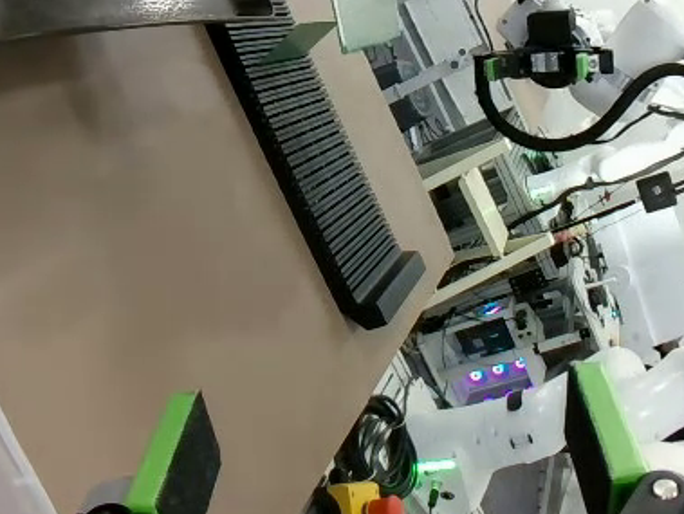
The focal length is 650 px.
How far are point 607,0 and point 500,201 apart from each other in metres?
1.730

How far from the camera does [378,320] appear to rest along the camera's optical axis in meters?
0.756

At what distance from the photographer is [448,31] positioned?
137.29 inches

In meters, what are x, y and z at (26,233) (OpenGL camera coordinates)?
(-0.222, 0.013, -0.423)

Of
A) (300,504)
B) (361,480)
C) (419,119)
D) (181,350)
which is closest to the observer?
(181,350)

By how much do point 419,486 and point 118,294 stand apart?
65.9 cm

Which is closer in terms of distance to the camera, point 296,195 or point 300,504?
point 300,504

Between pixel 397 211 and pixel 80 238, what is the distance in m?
0.587

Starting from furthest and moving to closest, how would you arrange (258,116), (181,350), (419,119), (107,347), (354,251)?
(419,119) > (354,251) > (258,116) > (181,350) > (107,347)

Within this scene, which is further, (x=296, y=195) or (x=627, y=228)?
(x=627, y=228)

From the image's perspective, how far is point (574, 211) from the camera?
102.98 inches

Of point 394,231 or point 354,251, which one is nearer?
point 354,251

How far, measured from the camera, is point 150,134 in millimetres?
569

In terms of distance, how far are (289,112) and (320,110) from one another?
0.080 meters

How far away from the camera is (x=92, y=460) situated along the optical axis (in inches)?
16.34

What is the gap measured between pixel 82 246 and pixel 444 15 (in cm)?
336.2

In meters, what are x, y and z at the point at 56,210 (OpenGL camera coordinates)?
(-0.212, 0.032, -0.455)

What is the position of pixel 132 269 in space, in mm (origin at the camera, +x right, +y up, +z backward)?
(-167, -12, -505)

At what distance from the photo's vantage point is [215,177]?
63.7 centimetres

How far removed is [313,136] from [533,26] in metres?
0.297

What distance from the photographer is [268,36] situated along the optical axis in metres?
0.776

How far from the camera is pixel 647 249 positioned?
2.780 meters

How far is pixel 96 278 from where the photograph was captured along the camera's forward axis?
1.546 ft
